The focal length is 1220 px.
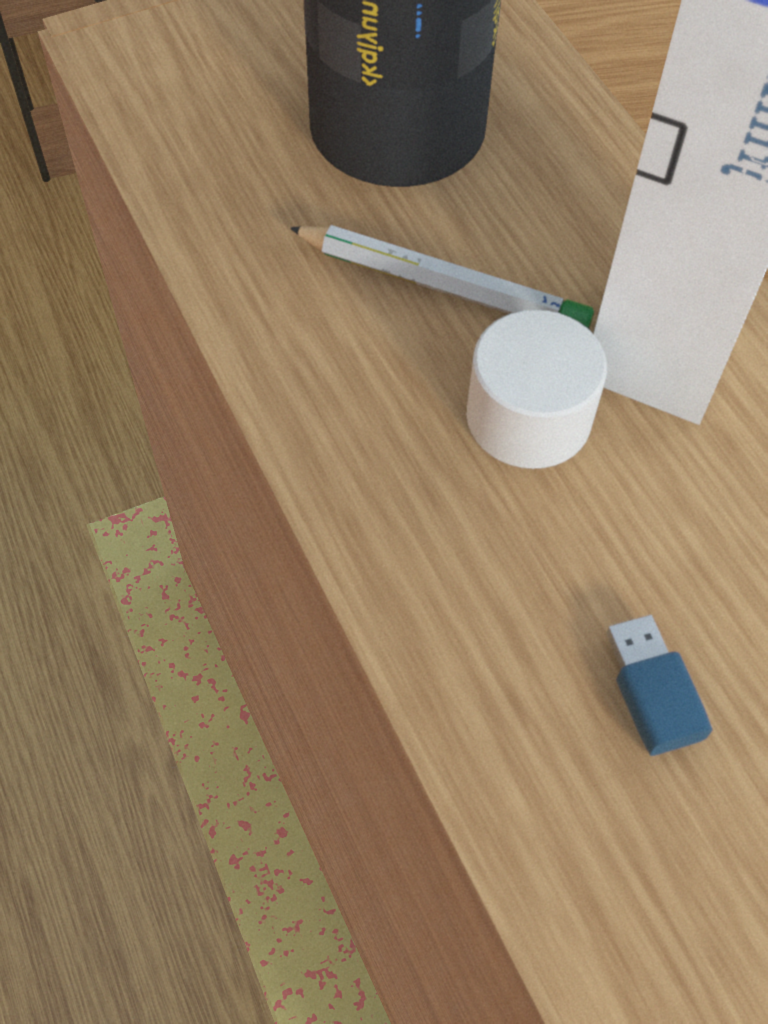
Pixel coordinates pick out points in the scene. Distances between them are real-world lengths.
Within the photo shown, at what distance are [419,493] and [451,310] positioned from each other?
6.6 cm

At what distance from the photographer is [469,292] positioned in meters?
0.369

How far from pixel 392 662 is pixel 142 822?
143.0 cm

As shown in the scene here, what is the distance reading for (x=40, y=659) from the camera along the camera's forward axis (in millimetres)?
1770

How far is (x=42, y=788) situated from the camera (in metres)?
1.675

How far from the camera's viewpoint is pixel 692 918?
0.285m

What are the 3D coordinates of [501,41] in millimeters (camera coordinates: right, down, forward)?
(42, -168, 435)

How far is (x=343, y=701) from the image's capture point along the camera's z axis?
369mm

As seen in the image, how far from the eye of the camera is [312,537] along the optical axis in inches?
13.14

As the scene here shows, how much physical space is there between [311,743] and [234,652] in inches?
7.61

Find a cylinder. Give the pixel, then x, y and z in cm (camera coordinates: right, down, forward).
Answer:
[535, 388], at (4.0, -3.3, 32.6)

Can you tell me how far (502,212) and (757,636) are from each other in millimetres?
160

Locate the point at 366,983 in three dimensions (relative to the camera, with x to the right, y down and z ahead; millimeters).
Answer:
(-10, 258, 669)

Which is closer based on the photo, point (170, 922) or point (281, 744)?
point (281, 744)

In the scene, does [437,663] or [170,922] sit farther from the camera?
[170,922]

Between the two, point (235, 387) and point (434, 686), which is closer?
point (434, 686)

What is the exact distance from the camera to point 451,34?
1.153 ft

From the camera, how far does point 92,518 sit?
1888 millimetres
